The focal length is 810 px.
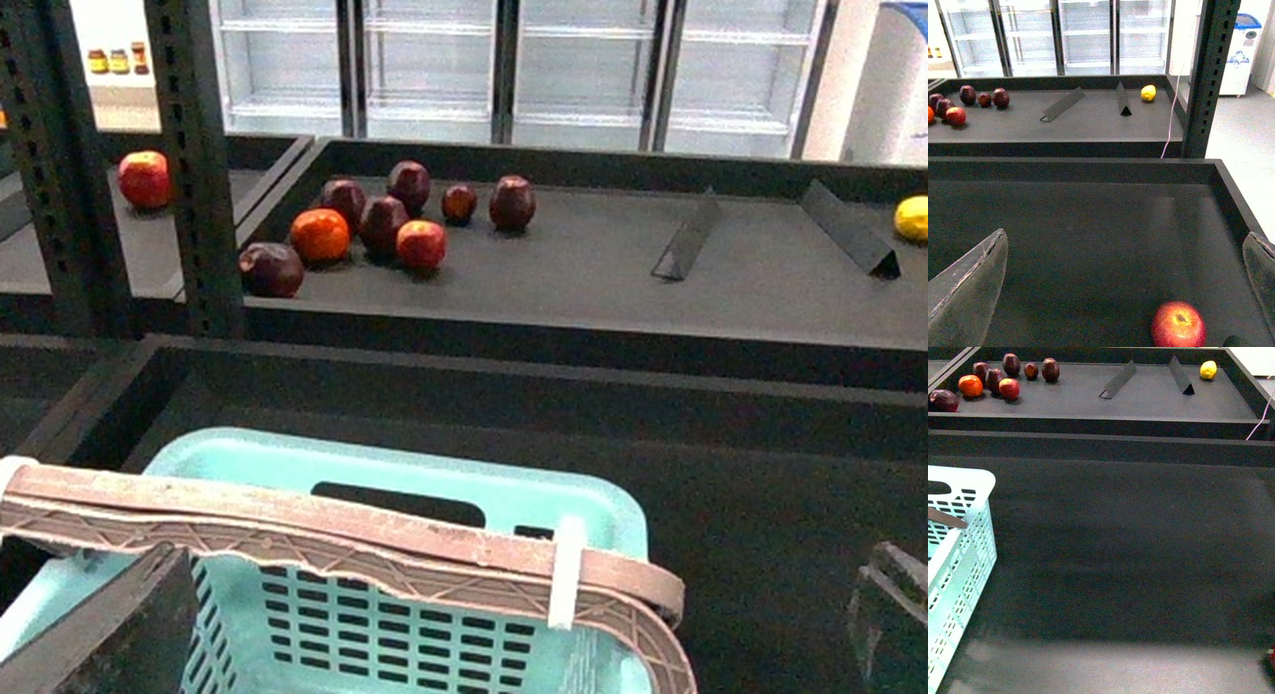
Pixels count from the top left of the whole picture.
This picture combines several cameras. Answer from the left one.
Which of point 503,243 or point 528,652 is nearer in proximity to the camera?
point 528,652

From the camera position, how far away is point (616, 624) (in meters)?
0.24

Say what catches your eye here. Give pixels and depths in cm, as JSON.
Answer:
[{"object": "handle", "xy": [326, 536], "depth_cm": 25.7}, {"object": "basket", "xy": [407, 489], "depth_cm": 47.4}]

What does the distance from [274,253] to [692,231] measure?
26.17 inches

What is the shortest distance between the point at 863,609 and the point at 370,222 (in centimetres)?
118.2

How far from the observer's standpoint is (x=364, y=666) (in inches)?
21.17

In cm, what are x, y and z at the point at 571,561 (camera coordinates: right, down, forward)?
(3.2, 6.5, 24.2)

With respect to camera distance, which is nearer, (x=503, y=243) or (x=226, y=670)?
(x=226, y=670)

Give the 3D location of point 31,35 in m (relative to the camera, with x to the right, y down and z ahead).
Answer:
(-0.392, -0.282, 0.735)

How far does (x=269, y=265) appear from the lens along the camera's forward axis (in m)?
1.07

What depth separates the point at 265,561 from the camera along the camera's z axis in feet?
0.87

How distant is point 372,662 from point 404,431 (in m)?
0.32

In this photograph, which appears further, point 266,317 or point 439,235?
point 439,235

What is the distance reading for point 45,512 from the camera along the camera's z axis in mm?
275

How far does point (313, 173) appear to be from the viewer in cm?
145.1

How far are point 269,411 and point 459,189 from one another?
65.7cm

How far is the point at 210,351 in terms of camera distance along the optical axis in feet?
2.71

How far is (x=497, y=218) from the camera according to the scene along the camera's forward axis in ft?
4.42
